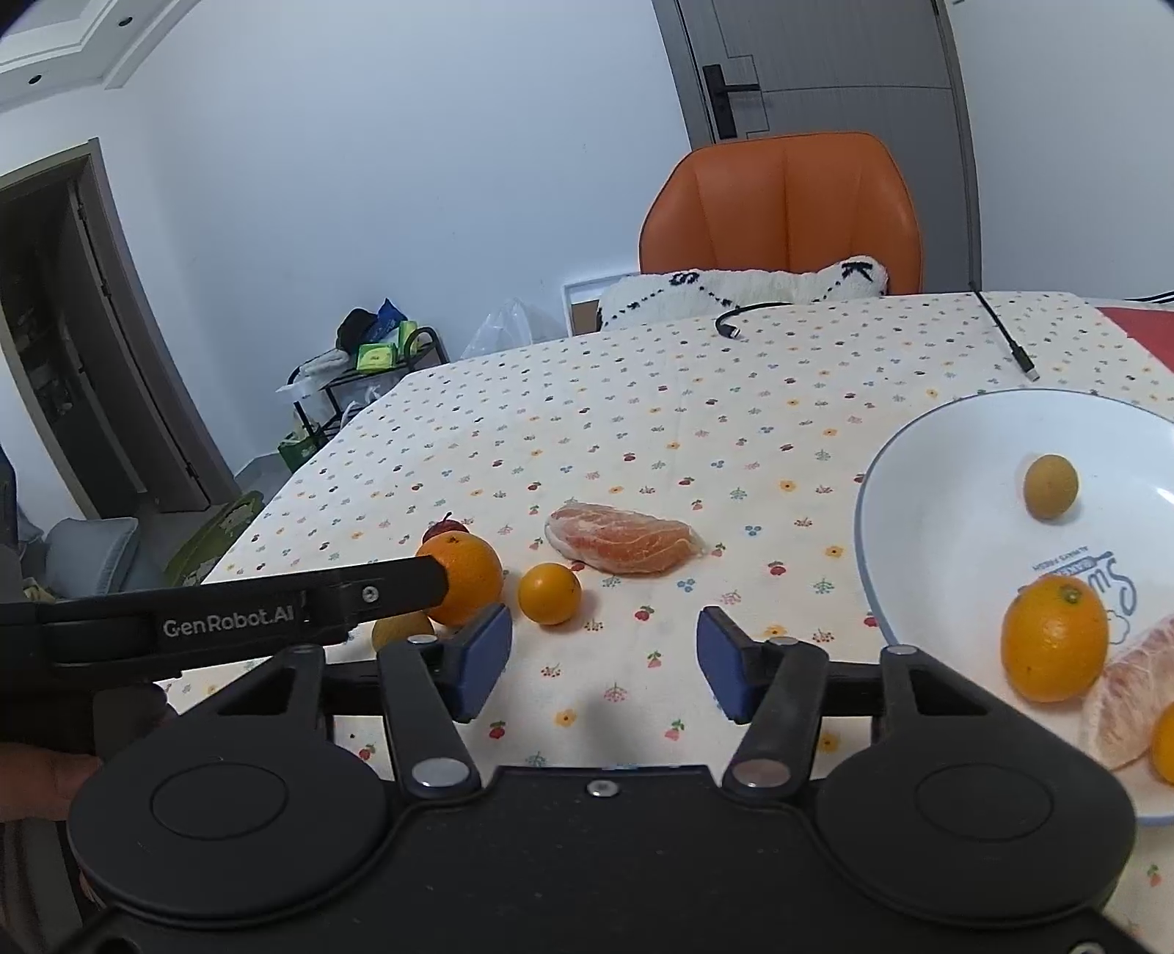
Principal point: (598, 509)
Please provide the camera-relative position of the peeled pomelo segment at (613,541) as an (x, y, z) triple in inches, using the convention x forward, y right, z up. (8.8, 0.2, -0.9)
